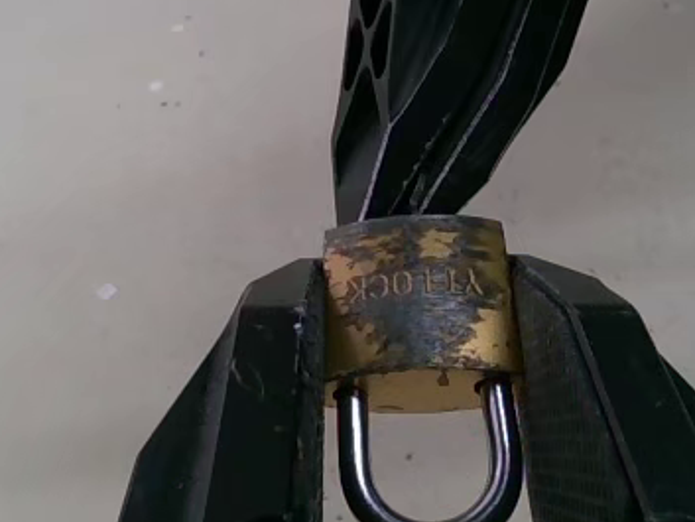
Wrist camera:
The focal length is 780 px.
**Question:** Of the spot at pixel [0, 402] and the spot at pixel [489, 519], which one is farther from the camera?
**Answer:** The spot at pixel [0, 402] sits farther back.

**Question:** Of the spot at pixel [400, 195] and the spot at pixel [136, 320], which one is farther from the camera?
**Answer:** The spot at pixel [136, 320] sits farther back.

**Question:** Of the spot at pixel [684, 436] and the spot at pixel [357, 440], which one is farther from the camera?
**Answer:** The spot at pixel [357, 440] sits farther back.

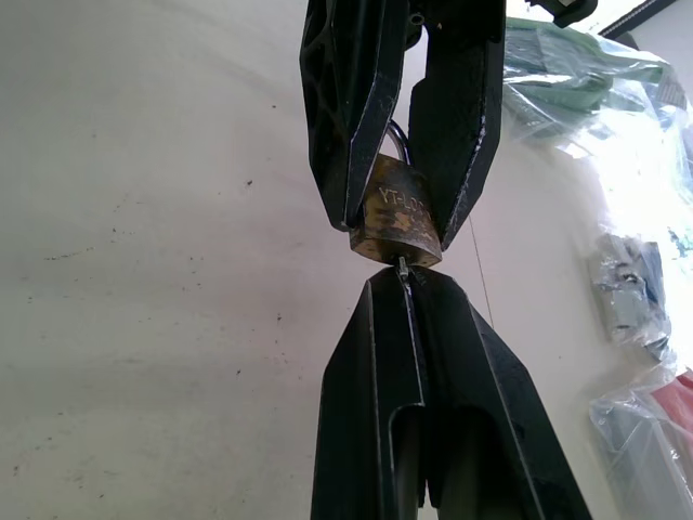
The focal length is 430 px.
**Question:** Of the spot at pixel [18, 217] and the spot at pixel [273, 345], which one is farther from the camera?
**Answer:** The spot at pixel [273, 345] sits farther back.

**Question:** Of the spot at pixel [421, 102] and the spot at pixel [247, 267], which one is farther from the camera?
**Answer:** The spot at pixel [247, 267] sits farther back.

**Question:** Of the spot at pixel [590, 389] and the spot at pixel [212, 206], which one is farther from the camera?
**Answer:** The spot at pixel [590, 389] sits farther back.

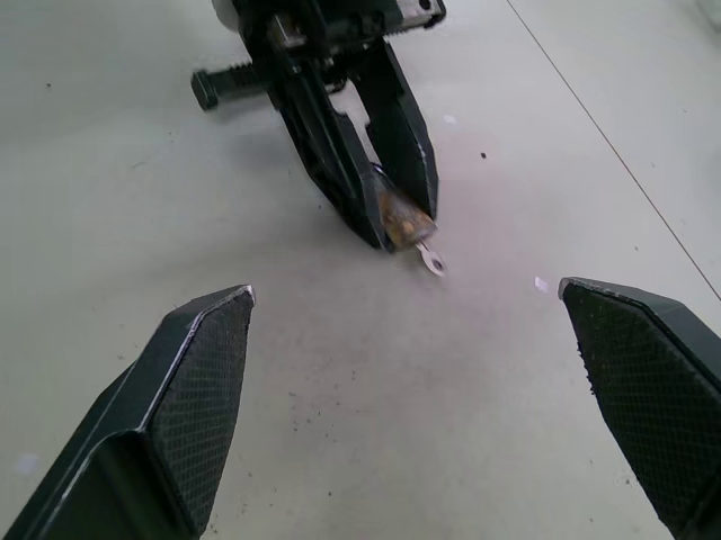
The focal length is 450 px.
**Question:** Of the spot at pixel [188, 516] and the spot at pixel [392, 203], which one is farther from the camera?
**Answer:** The spot at pixel [392, 203] sits farther back.

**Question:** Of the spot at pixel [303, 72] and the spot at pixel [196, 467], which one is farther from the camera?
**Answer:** The spot at pixel [303, 72] sits farther back.

